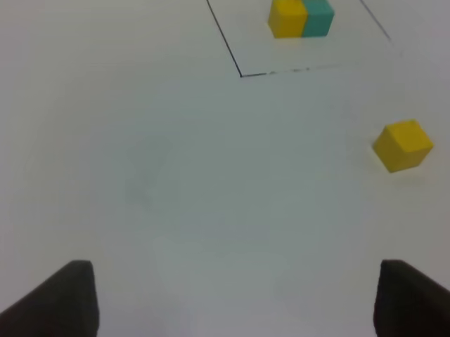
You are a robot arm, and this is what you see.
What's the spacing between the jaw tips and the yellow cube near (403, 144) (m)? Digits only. 0.365
